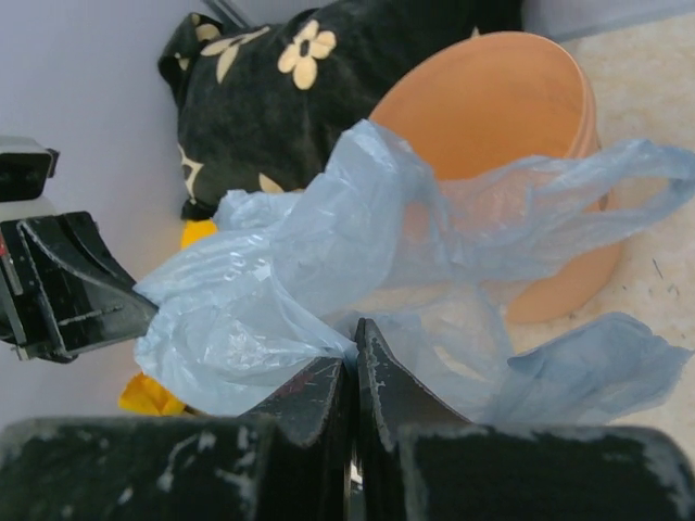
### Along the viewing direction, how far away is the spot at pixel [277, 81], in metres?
Estimated at 0.721 m.

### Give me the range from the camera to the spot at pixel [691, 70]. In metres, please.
Depth: 0.566 m.

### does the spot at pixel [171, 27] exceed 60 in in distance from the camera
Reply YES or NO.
NO

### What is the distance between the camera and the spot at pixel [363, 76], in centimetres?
The spot at pixel [363, 76] sits about 65.3 cm away.

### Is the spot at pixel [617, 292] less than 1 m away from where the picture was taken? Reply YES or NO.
YES

